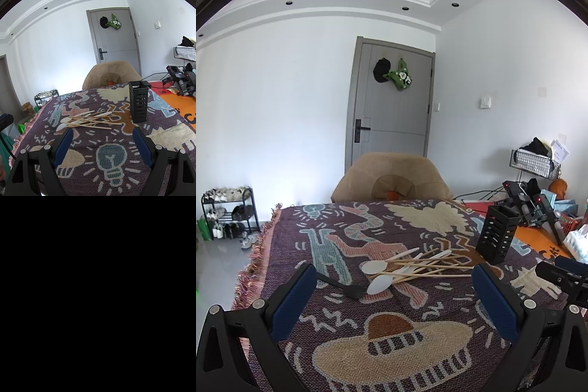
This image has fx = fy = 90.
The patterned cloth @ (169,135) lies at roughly one hundred ninety-one millimetres from the camera.
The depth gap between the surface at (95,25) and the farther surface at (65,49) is two hundred twenty-four millimetres.
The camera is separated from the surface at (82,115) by three hundred ninety-one millimetres.
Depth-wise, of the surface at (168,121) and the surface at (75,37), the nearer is the surface at (168,121).
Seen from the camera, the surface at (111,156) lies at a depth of one hundred ninety-four millimetres.
